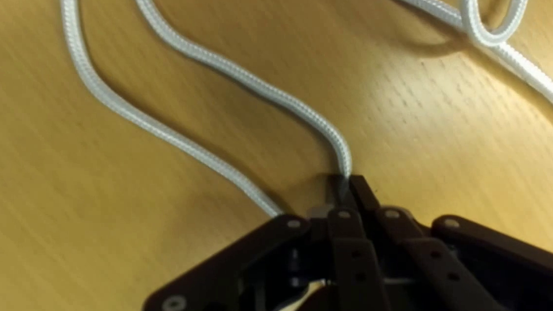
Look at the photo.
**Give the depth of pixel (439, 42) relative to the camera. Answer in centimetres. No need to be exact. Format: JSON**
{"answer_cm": 16}

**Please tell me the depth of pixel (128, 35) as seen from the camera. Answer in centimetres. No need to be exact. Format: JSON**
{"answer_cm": 16}

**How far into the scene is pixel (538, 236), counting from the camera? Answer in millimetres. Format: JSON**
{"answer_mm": 176}

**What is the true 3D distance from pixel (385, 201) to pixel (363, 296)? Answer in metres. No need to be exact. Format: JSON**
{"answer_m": 0.10}

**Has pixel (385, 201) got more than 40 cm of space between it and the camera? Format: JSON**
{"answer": false}

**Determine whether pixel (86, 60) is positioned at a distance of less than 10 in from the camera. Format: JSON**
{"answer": true}

